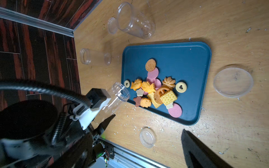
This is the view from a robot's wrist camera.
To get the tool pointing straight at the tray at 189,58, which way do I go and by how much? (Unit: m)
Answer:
0.147 meters right and 0.029 meters up
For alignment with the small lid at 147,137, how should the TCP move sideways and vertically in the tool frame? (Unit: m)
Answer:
0.041 meters right and 0.260 meters down
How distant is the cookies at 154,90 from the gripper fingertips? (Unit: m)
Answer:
0.230 meters
